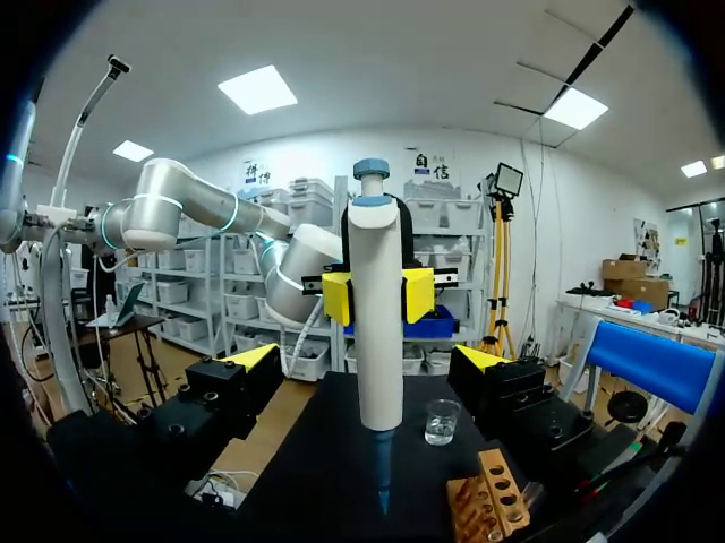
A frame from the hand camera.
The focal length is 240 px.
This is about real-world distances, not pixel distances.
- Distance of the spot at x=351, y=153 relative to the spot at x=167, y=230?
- It comes to 2.368 meters.
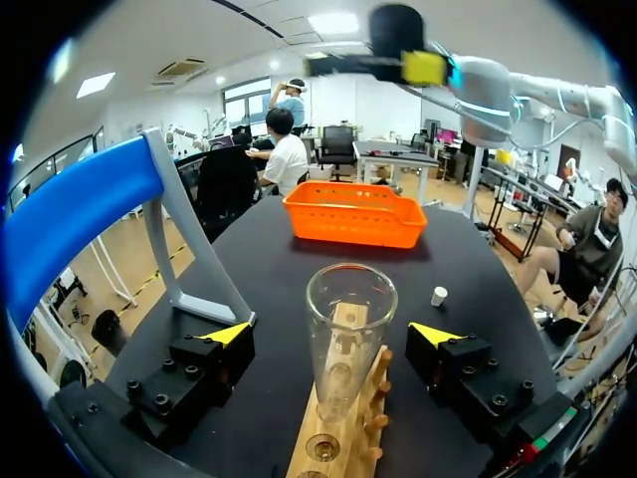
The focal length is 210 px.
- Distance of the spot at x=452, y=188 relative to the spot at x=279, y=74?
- It comes to 4.897 meters.
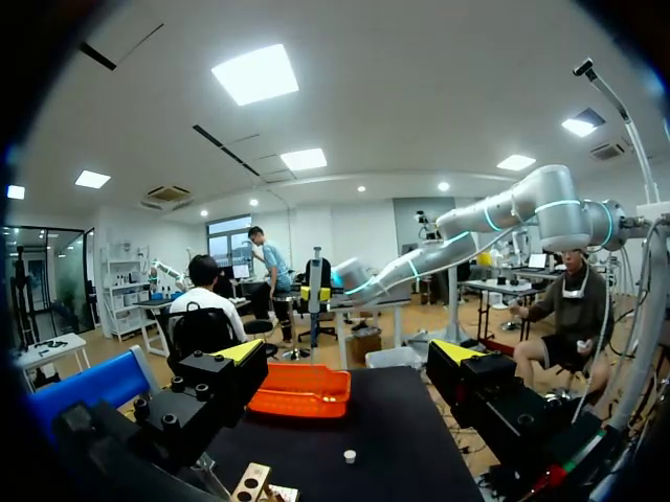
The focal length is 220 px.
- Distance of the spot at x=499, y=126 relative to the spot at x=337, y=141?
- It comes to 2.185 meters.
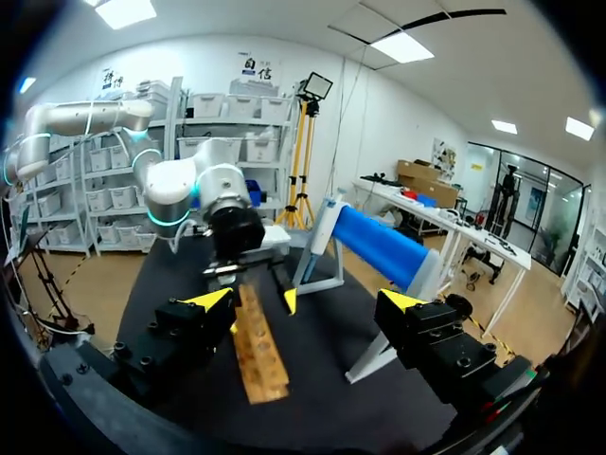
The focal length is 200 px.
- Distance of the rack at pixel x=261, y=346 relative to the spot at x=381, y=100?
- It comes to 3.406 meters.
